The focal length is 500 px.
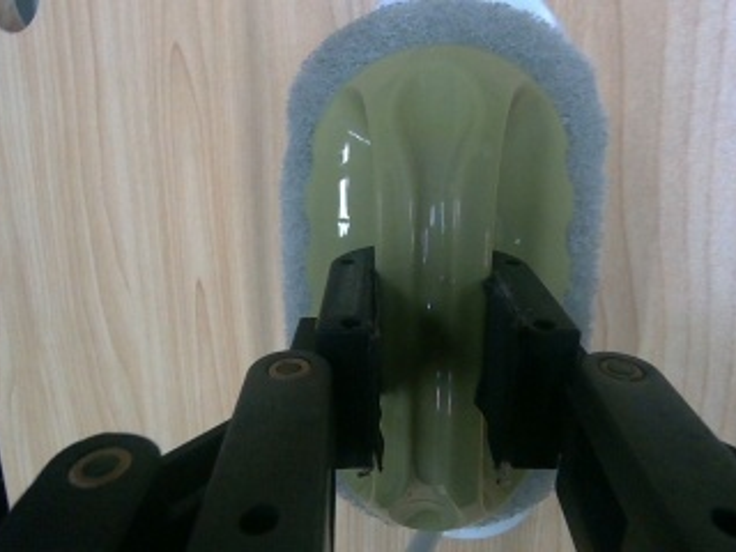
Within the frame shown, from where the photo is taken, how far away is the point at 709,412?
14.5 centimetres

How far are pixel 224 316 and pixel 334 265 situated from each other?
13.3 centimetres

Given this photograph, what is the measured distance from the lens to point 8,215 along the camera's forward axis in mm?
272

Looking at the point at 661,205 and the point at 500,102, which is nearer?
the point at 500,102

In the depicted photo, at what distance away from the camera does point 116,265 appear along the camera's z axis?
242 millimetres

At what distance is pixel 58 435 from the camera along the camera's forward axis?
0.296 metres

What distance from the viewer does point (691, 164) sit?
0.134 metres

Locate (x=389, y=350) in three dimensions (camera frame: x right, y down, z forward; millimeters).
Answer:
(4, 15, 97)

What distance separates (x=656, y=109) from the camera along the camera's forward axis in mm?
135

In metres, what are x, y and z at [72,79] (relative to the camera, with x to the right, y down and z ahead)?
(-0.134, -0.090, 0.229)

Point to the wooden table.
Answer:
(125, 231)

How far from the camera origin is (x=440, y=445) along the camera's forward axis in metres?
0.098

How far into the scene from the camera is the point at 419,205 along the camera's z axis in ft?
0.310

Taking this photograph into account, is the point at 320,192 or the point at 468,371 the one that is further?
the point at 320,192

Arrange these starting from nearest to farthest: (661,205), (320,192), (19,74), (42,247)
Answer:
1. (320,192)
2. (661,205)
3. (19,74)
4. (42,247)

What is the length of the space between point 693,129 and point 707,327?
0.056 metres

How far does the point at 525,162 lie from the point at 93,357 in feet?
0.803

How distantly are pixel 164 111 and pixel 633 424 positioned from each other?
208 mm
